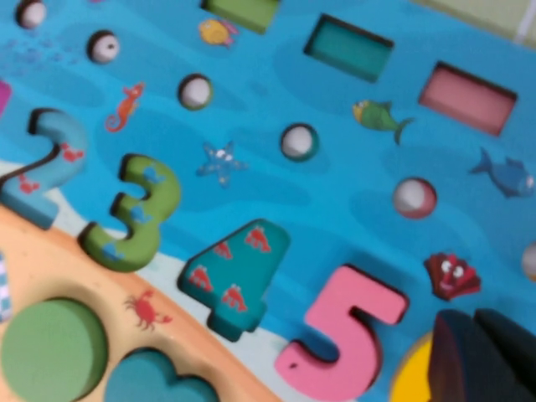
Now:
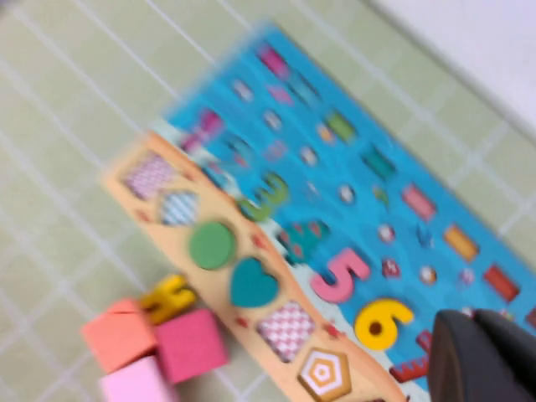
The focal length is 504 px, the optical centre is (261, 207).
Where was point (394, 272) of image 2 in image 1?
[460, 280]
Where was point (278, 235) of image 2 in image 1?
[186, 282]
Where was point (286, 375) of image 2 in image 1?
out of view
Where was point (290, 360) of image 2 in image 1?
out of view
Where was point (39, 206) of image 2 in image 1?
out of view
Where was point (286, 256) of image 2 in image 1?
[214, 322]
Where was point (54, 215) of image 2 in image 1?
out of view
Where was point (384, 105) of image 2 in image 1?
out of view
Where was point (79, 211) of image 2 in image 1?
out of view
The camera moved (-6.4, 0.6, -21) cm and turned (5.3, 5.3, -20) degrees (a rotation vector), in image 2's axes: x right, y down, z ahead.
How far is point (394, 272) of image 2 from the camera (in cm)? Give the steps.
Match in image 1: (460, 280)
Lens distortion: small
Without the rotation = (460, 280) rotated by (-5.3, -5.3, 20) degrees = (368, 381)
Disparity in y = 381 - 272 = 109 px
Pixels from centre = 381 - 207 = 174 px
Depth = (focal length · move down - pixels from centre · move ahead) / disparity = (504 · 0.6 - 174 · (-21)) / 109 = (302.4 - (-3654)) / 109 = 3956.4 / 109 = 36.3 cm
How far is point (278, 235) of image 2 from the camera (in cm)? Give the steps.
Match in image 1: (186, 282)
Lens distortion: small
Without the rotation = (186, 282) rotated by (-5.3, -5.3, 20) degrees = (107, 292)
Disparity in x = 107 - 278 = -171 px
Pixels from centre = 107 - 261 = -154 px
Depth = (focal length · move right - pixels from centre · move ahead) / disparity = (504 · (-6.4) - (-154) · (-21)) / (-171) = (-3225.6 - 3234) / (-171) = -6459.6 / (-171) = 37.8 cm
